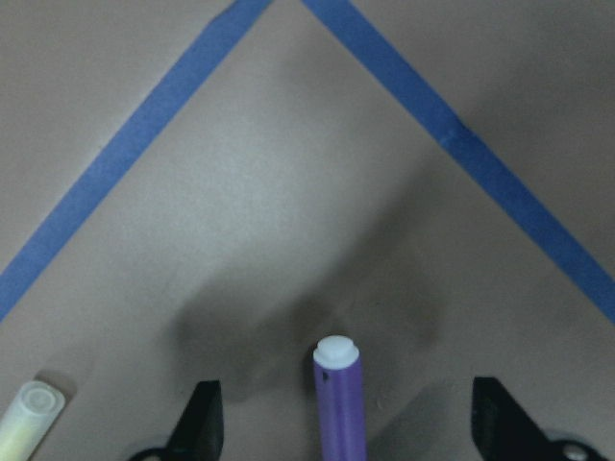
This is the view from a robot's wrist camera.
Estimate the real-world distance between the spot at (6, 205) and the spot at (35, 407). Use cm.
Roughly 7.0 cm
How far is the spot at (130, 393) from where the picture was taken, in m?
Roughly 0.162 m
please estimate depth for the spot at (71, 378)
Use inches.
Roughly 6.3 in
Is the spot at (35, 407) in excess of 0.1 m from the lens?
Yes
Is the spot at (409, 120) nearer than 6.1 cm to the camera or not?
No
